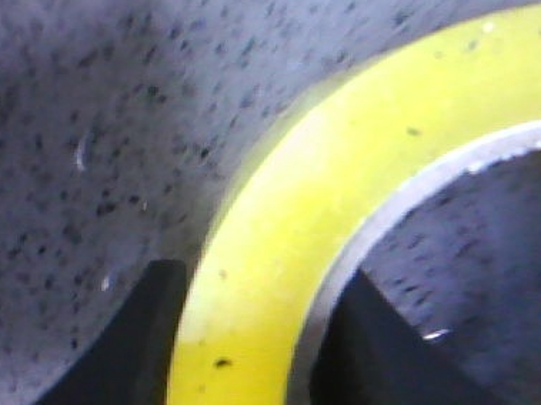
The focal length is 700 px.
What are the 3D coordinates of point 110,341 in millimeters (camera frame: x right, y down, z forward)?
(-19, 16, 86)

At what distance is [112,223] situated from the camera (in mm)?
149

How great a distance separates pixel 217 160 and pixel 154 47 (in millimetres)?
27

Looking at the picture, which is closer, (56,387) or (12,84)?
(56,387)

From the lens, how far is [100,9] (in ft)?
0.470

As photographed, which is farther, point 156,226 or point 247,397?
point 156,226

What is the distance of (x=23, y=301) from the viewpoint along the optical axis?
14.9 cm

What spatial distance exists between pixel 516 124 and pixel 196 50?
80 millimetres

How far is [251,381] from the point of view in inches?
3.49

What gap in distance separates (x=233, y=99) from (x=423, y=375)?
0.278ft

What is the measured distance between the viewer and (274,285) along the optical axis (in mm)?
87

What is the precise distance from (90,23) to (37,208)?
40mm

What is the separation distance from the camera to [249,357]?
8.8cm

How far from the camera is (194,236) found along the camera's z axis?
151 millimetres

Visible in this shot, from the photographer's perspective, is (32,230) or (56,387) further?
(32,230)

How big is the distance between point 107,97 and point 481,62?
87 millimetres

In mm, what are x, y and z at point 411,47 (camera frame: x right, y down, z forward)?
(17, -19, 83)

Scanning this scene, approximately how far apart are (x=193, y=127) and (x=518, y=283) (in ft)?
0.253

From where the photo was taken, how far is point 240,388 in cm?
8.9

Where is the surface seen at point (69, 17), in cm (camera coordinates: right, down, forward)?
(-4.2, -3.9, 14.3)

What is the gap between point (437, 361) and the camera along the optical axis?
80 mm
